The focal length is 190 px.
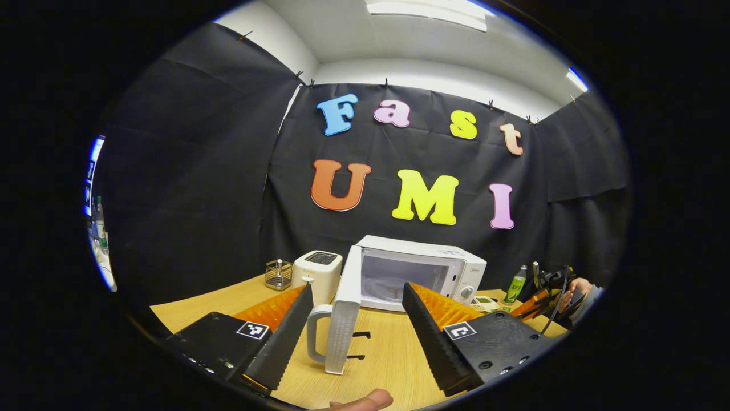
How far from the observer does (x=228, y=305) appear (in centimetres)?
31.9

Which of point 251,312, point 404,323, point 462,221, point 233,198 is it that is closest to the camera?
point 251,312

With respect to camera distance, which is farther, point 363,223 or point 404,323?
point 363,223

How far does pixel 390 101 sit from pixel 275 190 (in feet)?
2.969

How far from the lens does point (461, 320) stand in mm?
73

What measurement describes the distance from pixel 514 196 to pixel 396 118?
847 mm

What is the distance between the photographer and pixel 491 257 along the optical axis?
0.755 m

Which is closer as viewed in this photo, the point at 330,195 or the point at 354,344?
the point at 354,344

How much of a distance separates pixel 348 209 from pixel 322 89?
0.928 meters

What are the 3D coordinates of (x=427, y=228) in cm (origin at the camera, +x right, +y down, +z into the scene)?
(31.8, 10.9, 84.7)

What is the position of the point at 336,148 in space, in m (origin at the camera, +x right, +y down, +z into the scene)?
(-0.139, -0.369, 0.933)

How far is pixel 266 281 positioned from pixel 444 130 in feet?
3.876

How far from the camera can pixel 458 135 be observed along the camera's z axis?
875 mm

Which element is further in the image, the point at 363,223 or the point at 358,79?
the point at 358,79

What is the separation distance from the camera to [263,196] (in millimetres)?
916

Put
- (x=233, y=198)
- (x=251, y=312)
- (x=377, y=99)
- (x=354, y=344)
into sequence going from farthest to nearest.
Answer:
1. (x=377, y=99)
2. (x=233, y=198)
3. (x=354, y=344)
4. (x=251, y=312)

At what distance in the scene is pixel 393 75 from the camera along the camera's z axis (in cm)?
101.3

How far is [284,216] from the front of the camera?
91.8 cm

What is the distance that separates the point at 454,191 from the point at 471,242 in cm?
31.1

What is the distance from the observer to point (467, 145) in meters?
0.851

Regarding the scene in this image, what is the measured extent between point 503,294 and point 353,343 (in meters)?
0.732

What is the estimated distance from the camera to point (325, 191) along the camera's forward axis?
3.007 ft

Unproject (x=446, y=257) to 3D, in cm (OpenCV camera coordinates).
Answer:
(22.1, 14.6, 43.0)
